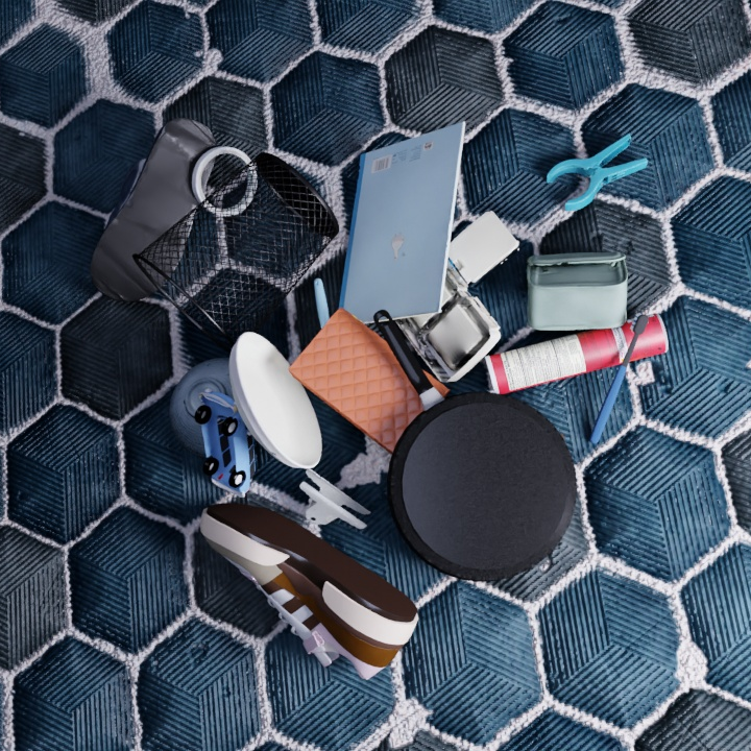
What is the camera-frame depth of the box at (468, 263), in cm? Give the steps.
Edges: (512, 234), (427, 364)
Actual size across the line of sight ≈ 19.2 cm
Size in the image = √((512 - 427)² + (364 - 234)²) = 155 px
Focal length ≈ 960 px
Depth = focal length · actual size / size in the image = 960 · 19.2 / 155 = 118.9 cm
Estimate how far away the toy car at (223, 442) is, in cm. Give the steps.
Edges: (213, 390), (235, 492)
Actual size across the line of sight ≈ 13.0 cm
Size in the image = √((235 - 213)² + (492 - 390)²) = 104 px
Depth = focal length · actual size / size in the image = 960 · 13.0 / 104 = 120.0 cm
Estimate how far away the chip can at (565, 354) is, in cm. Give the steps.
Edges: (488, 376), (666, 332)
Actual size across the line of sight ≈ 22.5 cm
Size in the image = √((666 - 488)² + (376 - 332)²) = 183 px
Depth = focal length · actual size / size in the image = 960 · 22.5 / 183 = 118.0 cm
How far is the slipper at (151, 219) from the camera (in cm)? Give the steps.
Edges: (192, 121), (112, 298)
Actual size across the line of sight ≈ 26.9 cm
Size in the image = √((192 - 112)² + (298 - 121)²) = 194 px
Depth = focal length · actual size / size in the image = 960 · 26.9 / 194 = 133.1 cm
